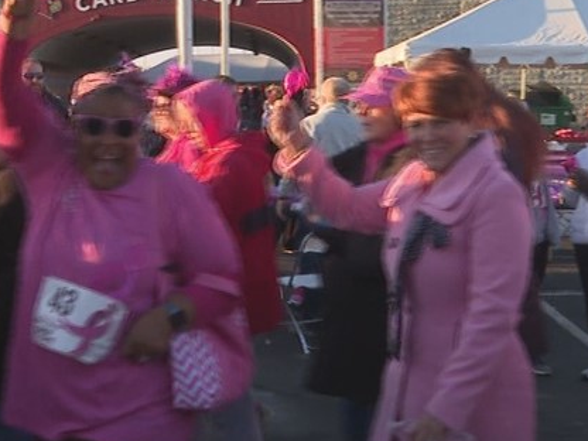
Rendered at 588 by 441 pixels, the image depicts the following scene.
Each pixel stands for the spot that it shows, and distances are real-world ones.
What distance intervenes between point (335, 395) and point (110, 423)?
146 centimetres

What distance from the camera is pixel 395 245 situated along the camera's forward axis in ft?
12.2

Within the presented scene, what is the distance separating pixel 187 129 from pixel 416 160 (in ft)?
6.21

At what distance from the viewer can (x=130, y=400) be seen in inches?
125

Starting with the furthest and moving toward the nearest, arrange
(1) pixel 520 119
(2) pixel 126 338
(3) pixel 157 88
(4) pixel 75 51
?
(4) pixel 75 51
(3) pixel 157 88
(1) pixel 520 119
(2) pixel 126 338

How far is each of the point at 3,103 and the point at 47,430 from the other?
2.71 ft

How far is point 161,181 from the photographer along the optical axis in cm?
332

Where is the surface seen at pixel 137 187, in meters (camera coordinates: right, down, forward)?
(-0.40, -0.08, 3.28)

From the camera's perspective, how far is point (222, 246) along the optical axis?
332cm

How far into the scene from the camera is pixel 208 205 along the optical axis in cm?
339

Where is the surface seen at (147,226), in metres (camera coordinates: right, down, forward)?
(-0.37, 0.02, 3.25)

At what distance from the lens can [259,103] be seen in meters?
24.9

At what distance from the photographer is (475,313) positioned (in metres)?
3.40

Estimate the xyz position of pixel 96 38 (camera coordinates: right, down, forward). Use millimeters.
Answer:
(-5755, -5298, 37587)

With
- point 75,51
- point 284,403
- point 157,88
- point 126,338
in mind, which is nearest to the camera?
point 126,338

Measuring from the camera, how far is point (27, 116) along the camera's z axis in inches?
131

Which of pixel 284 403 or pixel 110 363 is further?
pixel 284 403

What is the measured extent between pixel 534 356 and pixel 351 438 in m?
0.89

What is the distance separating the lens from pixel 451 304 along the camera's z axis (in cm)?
351

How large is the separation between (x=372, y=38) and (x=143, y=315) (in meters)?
19.8

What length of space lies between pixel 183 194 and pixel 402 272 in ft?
2.23

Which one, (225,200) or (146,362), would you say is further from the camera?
(225,200)

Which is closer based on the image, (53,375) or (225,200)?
(53,375)
